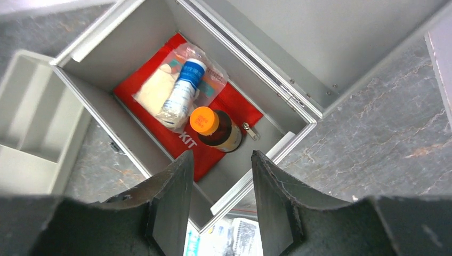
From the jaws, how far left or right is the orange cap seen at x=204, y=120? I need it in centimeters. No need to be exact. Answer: left by 2 cm
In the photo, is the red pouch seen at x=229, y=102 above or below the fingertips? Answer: above
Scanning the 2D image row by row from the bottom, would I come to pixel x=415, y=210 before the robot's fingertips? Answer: yes
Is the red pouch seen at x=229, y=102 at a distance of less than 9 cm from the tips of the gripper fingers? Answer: no
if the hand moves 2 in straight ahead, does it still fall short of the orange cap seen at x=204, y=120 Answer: yes
